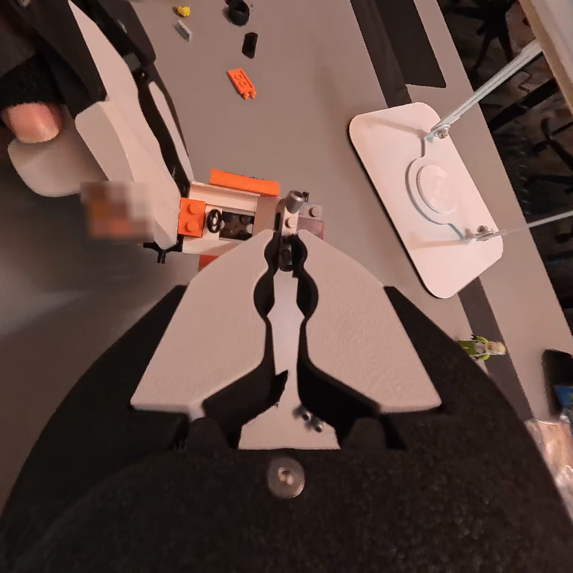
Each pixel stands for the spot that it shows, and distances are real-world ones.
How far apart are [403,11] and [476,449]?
22.74 inches

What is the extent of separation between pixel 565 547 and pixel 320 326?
0.175 feet

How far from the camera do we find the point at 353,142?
32.7 centimetres

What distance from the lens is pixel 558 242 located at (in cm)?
184.0

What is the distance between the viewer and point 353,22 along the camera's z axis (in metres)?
0.369

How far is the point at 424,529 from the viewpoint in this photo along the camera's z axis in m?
0.048

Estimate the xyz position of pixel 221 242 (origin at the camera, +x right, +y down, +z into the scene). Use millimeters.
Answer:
(-30, -21, 141)

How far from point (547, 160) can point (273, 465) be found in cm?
273.3

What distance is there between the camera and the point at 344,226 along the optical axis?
308mm

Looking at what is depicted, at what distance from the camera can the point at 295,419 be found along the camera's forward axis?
0.256 meters

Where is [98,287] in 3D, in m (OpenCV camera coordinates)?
(-0.126, -0.001, 0.211)

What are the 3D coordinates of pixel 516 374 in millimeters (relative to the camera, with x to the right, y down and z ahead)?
(267, 97, 378)

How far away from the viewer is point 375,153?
1.109ft

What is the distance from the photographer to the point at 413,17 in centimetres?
42.5

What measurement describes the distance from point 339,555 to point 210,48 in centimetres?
35.9

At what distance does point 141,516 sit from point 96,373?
0.034 m

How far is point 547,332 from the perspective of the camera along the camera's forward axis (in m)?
0.419

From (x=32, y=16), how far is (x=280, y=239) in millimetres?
112
